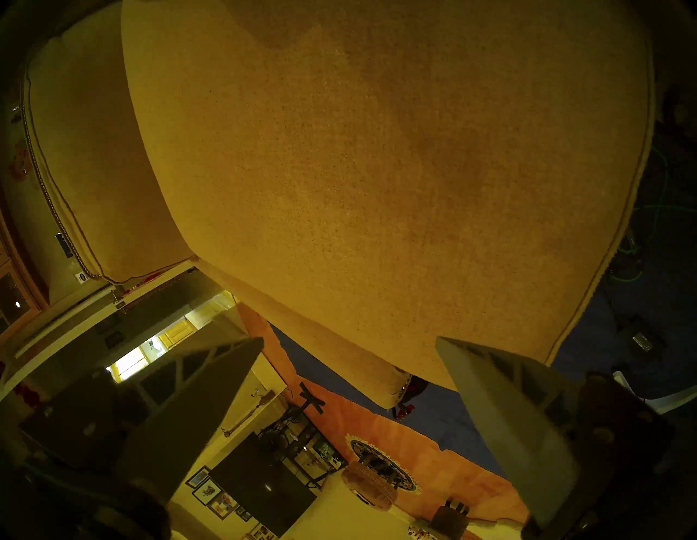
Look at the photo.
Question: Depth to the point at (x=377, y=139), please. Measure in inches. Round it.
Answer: 6 inches.

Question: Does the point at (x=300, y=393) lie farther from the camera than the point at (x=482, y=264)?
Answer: Yes.

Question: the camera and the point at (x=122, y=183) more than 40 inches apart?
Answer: No.

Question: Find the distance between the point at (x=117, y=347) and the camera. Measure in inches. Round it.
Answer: 127 inches.

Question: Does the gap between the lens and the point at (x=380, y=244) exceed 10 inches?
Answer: No.

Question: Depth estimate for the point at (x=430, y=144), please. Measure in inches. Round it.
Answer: 6 inches.

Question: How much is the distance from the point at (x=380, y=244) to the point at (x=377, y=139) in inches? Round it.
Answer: 3 inches.

